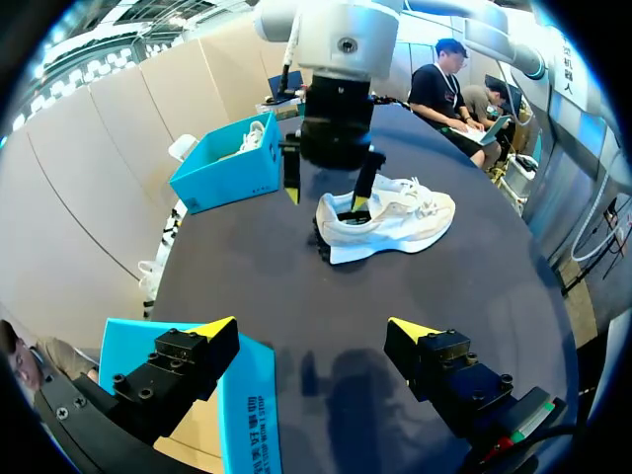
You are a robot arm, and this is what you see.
Measured in 3D, the distance from the shoe at pixel column 390, row 218 to the surface at column 405, row 91 is 85.5 inches.
Judging by eye, the surface at column 327, row 149 is 6.6 inches from the camera.
The 3D distance between the surface at column 225, row 214 and the surface at column 150, row 276 comes to 48.4 inches.
Along the camera's viewing axis, the shoe at pixel column 390, row 218 is 12.2 inches out.
The front-to-back separation from the surface at column 225, row 214 back to the surface at column 405, row 91 is 41.6 inches.
The depth of the surface at column 290, row 209 exceeds that of the surface at column 287, row 417 by 10.7 inches.
The depth of the surface at column 150, row 276 is 47.3 inches.
